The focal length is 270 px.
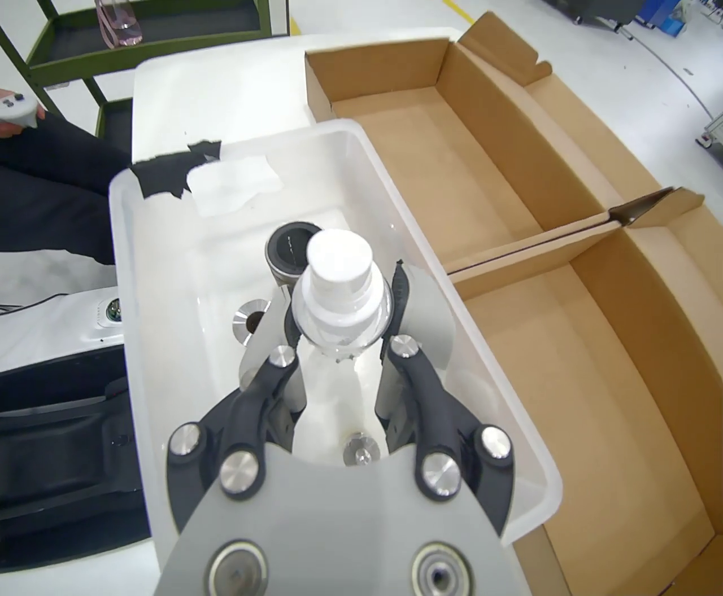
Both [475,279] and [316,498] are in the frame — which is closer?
[316,498]

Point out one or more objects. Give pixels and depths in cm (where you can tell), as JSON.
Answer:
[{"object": "clear plastic rectangular bin", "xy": [407, 224]}, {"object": "small shiny silver metal bushing", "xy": [252, 323]}, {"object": "hollow bore", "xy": [288, 248], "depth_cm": 21.5}]

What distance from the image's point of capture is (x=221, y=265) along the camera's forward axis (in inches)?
10.40

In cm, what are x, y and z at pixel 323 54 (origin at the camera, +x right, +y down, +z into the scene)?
(-3.7, -27.8, 31.1)

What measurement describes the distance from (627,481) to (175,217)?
1.524 feet

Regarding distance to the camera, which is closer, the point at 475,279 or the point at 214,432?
the point at 214,432

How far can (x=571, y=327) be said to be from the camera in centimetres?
26.6

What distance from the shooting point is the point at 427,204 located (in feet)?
1.02

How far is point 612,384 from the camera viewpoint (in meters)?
0.24

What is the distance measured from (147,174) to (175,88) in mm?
291

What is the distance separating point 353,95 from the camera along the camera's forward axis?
0.37 m

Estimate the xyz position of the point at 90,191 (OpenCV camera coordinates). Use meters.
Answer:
(-0.501, -0.181, 0.483)

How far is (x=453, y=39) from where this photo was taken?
47.1cm

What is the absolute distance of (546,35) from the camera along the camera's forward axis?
6.084 feet

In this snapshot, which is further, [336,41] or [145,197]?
[336,41]

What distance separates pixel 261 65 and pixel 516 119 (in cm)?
37.4

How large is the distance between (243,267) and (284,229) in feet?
0.27

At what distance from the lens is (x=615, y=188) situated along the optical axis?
37.3 cm
